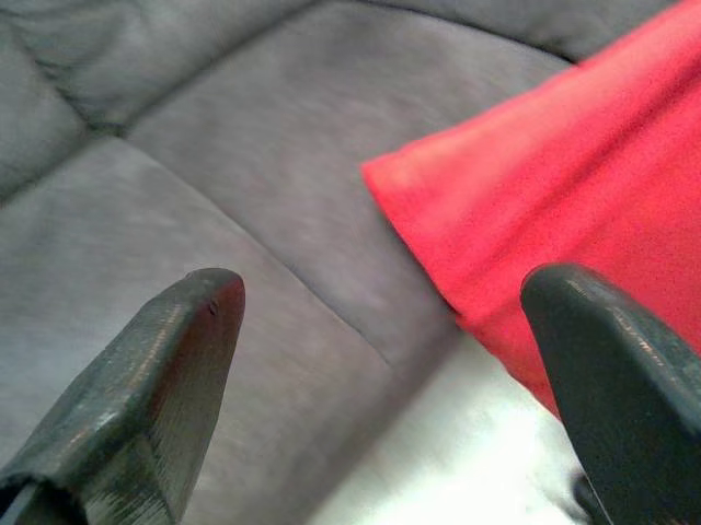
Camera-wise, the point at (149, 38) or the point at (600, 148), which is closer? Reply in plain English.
The point at (600, 148), it seems.
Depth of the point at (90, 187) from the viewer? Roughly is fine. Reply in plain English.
It's roughly 54 centimetres from the lens.
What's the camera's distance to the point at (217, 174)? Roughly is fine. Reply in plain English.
The point at (217, 174) sits about 51 centimetres away.
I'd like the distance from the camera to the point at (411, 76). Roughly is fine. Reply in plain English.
55 centimetres, roughly.
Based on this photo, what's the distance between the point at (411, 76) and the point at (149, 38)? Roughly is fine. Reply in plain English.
Just about 37 centimetres.
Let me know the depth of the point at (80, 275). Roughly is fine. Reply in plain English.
Maybe 44 centimetres.
